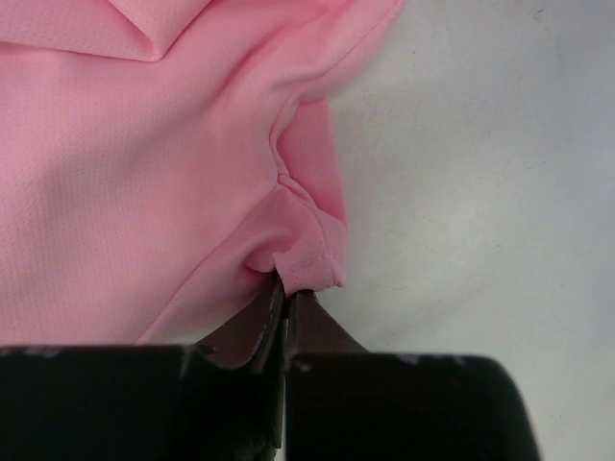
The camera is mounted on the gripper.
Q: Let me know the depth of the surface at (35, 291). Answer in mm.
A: I'd estimate 120 millimetres.
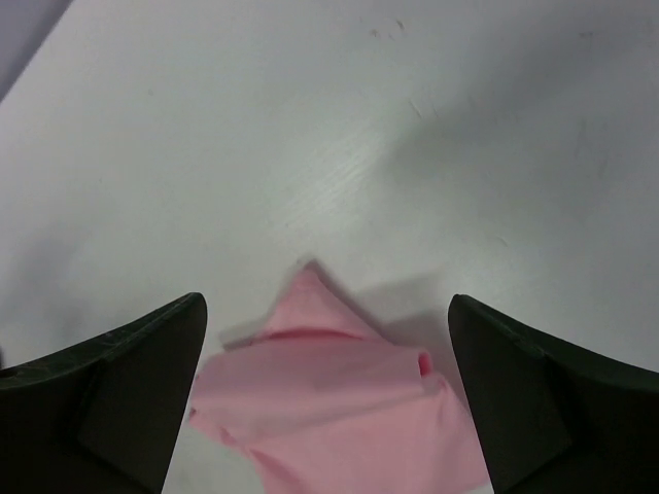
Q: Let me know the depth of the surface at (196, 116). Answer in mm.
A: I'd estimate 310 millimetres.
